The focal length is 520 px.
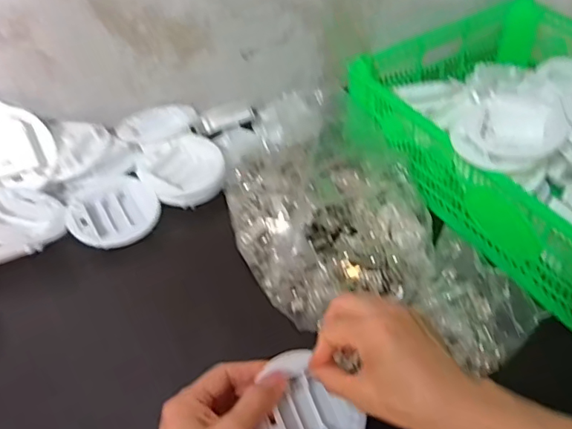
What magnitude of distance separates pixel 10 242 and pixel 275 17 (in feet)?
1.210

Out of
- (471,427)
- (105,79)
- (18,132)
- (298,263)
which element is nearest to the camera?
(471,427)

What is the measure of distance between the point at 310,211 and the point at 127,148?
22.4 cm

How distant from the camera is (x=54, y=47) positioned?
579 millimetres

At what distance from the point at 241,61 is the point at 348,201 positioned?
0.228 m

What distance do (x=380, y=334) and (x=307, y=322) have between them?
0.417 feet

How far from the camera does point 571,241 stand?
0.398 meters

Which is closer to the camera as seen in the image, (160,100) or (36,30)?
(36,30)

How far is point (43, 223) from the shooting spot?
0.552 m

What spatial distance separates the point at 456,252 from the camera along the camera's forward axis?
0.475 meters

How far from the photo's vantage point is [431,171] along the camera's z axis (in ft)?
1.747

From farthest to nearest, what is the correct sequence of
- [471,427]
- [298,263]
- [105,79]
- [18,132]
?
[105,79]
[18,132]
[298,263]
[471,427]

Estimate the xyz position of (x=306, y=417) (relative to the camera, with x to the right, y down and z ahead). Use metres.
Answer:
(0.016, 0.157, 0.393)

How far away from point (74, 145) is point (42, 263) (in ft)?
0.421

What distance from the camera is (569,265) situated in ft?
1.363

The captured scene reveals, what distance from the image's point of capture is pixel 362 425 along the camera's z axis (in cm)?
38.0

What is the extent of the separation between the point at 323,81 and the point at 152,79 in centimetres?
21.3

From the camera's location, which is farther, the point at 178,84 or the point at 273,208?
the point at 178,84

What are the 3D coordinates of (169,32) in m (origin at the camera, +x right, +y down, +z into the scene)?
(-0.123, -0.196, 0.597)

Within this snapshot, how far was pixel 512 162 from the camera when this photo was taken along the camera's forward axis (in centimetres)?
43.1

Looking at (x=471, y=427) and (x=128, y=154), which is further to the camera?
(x=128, y=154)

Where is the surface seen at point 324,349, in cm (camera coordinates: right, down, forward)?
(2.9, 10.1, 37.9)

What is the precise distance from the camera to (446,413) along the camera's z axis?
1.067 ft
